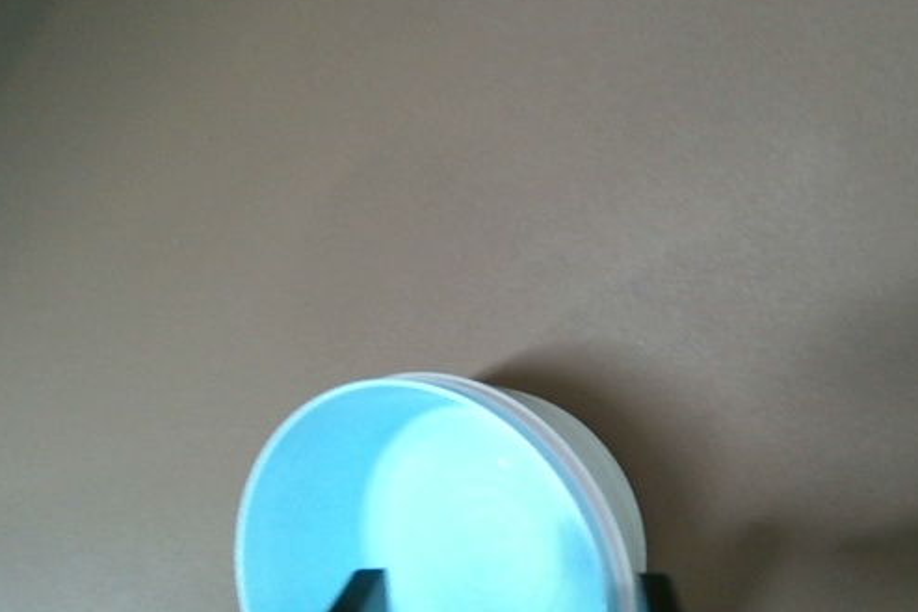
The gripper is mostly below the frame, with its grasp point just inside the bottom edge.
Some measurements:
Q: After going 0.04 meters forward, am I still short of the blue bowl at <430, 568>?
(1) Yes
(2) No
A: 1
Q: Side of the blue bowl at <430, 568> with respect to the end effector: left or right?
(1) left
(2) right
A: 1
